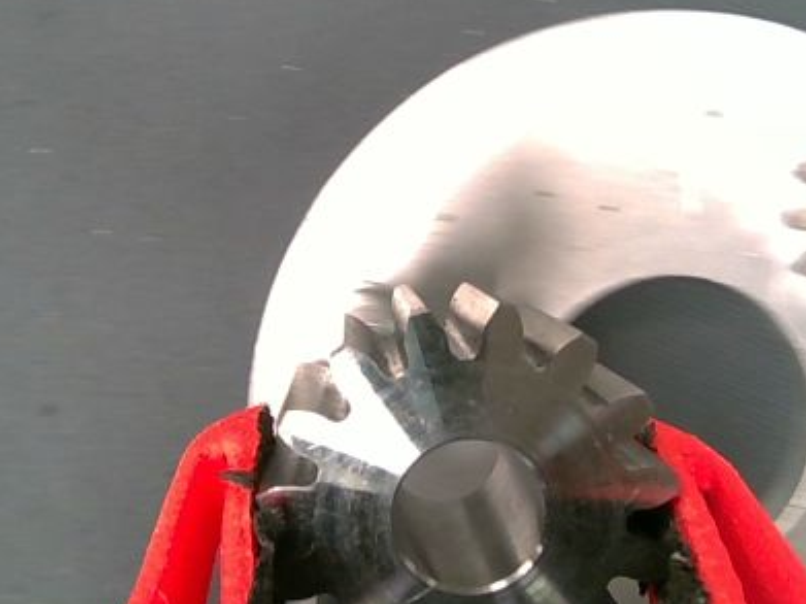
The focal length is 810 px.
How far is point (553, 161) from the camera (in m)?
0.133
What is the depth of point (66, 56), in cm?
13.7
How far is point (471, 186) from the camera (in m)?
0.133
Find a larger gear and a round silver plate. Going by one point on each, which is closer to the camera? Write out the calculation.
Larger gear: pixel (454, 508), depth ≈ 8.0 cm
Round silver plate: pixel (596, 157), depth ≈ 13.3 cm
Comparison: 8.0 < 13.3
Answer: larger gear
